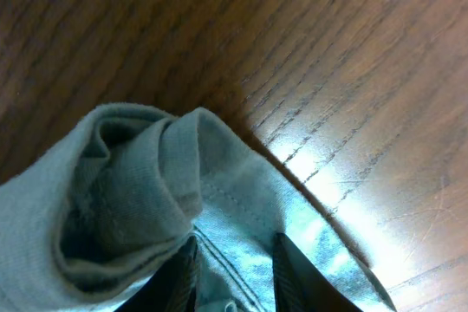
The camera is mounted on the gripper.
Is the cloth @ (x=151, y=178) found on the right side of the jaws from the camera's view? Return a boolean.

false

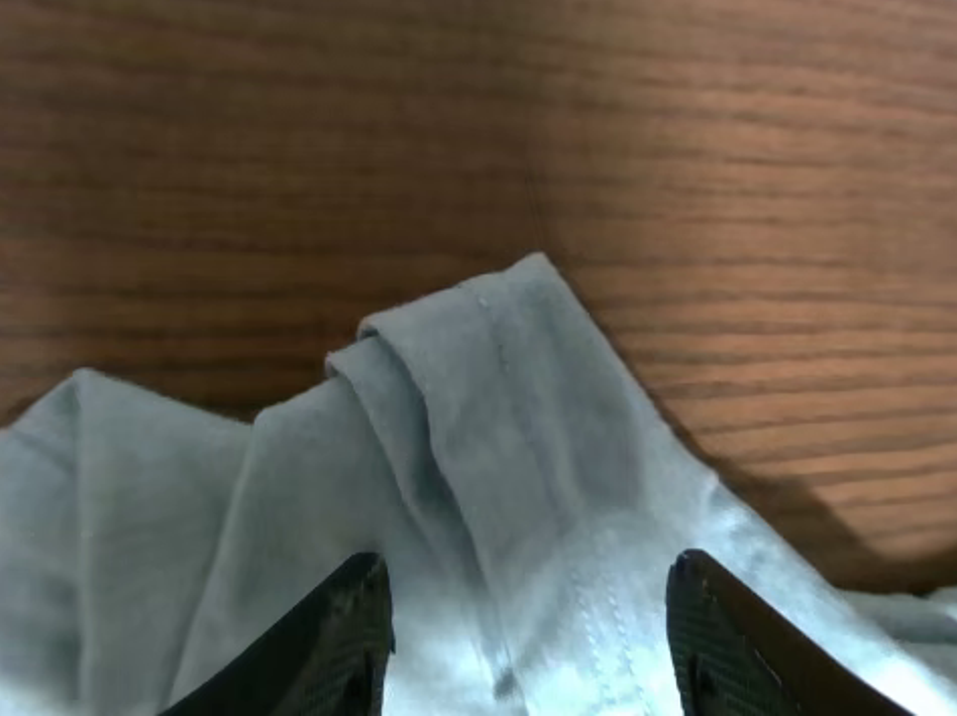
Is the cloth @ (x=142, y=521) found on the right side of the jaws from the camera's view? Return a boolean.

false

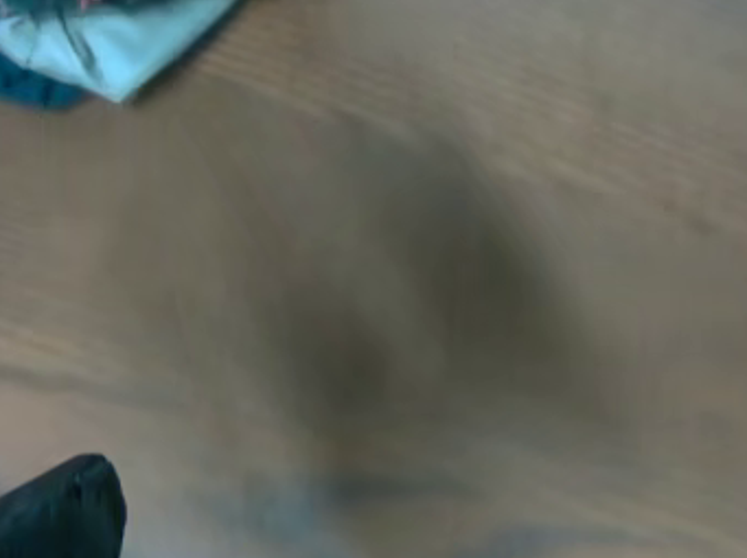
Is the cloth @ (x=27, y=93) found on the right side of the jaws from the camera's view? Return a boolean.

false

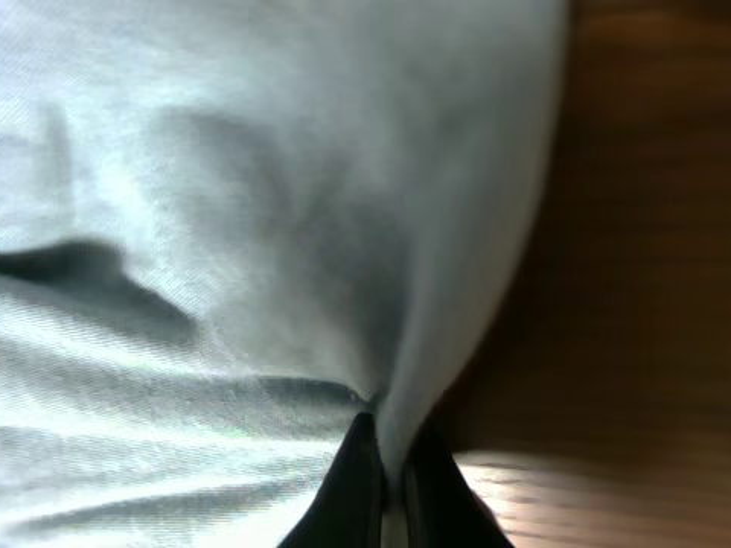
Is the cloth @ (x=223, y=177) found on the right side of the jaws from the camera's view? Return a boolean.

false

